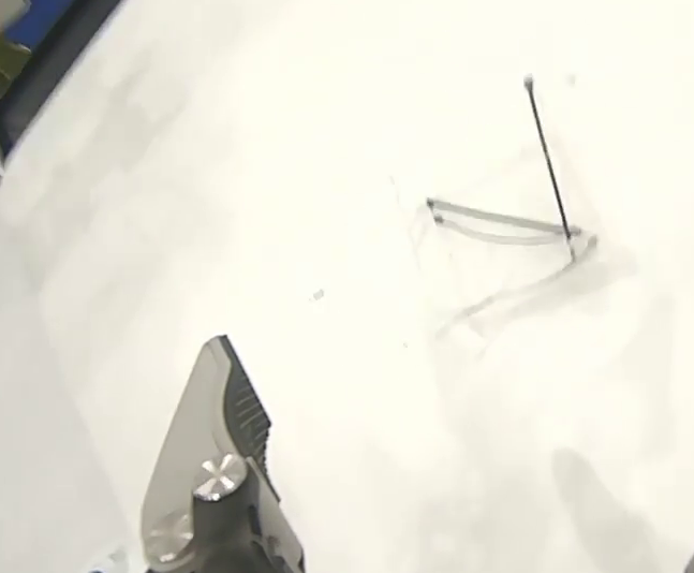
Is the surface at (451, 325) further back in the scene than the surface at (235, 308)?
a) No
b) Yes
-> a
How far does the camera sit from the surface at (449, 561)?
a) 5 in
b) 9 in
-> b
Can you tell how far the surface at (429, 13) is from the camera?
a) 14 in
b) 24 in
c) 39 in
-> a
